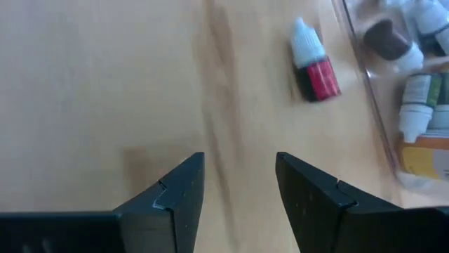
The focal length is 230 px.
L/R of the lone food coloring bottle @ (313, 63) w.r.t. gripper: right
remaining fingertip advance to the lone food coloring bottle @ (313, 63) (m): 0.038
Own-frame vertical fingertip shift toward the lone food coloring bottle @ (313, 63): up
